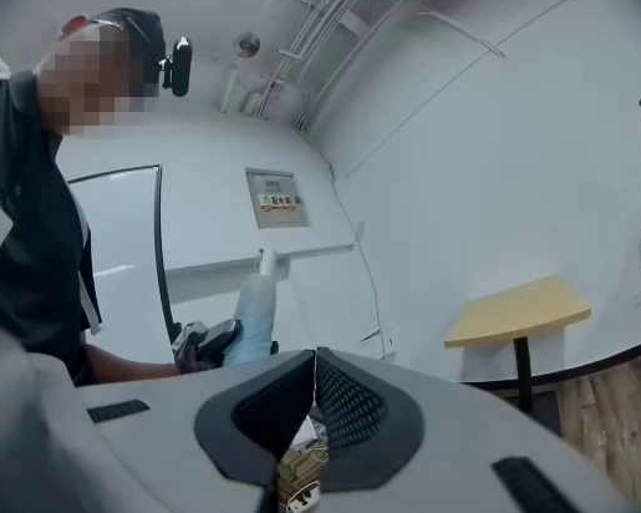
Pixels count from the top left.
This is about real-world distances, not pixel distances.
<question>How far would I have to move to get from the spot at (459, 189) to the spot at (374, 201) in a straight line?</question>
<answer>about 0.71 metres</answer>
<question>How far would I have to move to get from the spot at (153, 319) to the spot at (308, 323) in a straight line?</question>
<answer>about 0.93 metres</answer>
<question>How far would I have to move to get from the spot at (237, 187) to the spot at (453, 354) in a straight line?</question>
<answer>about 2.06 metres</answer>
